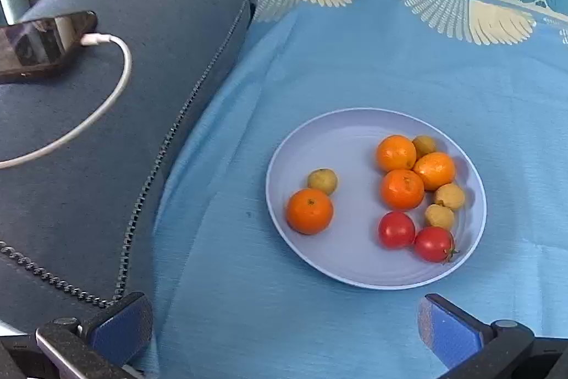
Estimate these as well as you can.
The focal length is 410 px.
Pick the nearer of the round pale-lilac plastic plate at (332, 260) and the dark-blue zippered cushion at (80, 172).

It looks like the dark-blue zippered cushion is nearer.

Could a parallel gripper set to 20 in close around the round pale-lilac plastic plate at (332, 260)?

yes

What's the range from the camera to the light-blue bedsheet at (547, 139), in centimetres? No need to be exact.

40 cm.

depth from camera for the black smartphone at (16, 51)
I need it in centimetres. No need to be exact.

Roughly 25 cm.

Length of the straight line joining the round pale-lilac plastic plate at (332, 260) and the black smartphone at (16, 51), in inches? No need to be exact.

Around 12 in, point to point.

